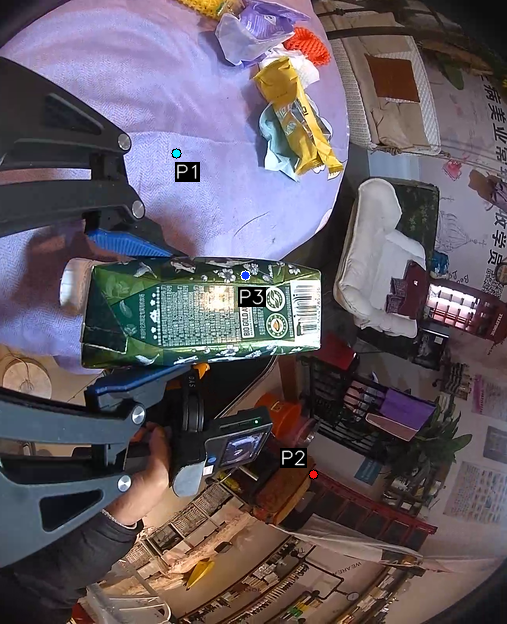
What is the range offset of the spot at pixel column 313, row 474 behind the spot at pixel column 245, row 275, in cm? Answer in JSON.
{"estimate_cm": 146.0}
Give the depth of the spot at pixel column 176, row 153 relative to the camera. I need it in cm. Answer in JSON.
{"estimate_cm": 15.5}
